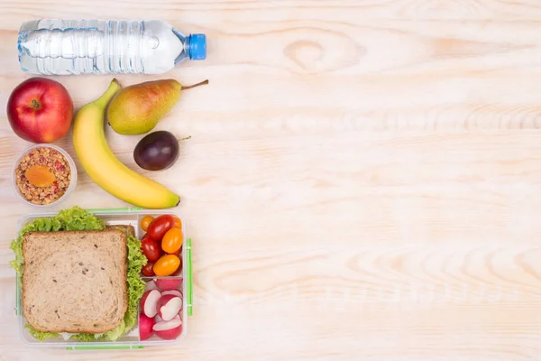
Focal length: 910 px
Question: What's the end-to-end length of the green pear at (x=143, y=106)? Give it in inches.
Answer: around 4.8 in

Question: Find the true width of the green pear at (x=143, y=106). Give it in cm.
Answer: Something like 5.3 cm.

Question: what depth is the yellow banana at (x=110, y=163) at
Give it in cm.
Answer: Approximately 103.7 cm.

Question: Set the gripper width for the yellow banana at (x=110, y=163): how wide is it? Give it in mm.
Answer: roughly 37 mm

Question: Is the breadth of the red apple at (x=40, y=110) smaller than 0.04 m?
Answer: No.

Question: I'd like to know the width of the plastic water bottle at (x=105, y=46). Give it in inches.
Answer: Looks like 2.4 in.

